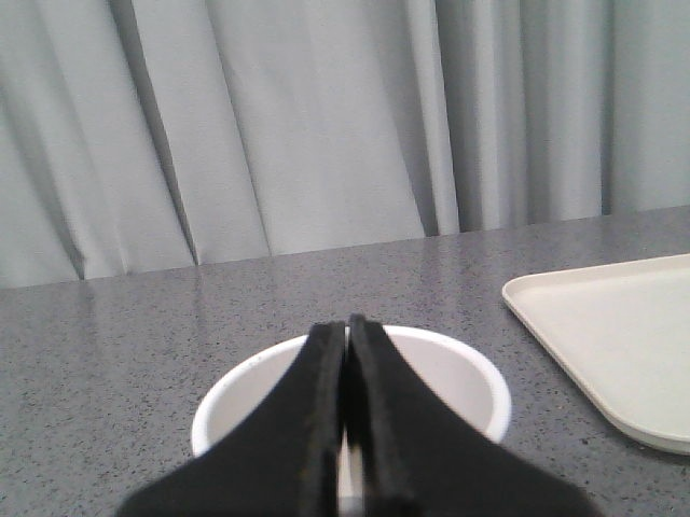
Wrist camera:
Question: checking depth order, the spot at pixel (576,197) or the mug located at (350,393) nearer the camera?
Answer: Pretty sure it's the mug located at (350,393).

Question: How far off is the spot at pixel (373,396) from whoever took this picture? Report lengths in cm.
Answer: 8.5 cm.

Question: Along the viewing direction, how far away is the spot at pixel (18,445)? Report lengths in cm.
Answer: Somewhere near 31.6 cm.

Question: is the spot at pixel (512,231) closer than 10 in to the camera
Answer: nope

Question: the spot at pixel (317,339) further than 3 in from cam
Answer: yep

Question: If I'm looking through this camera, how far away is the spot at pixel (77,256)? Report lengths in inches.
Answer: 25.7 in from the camera.

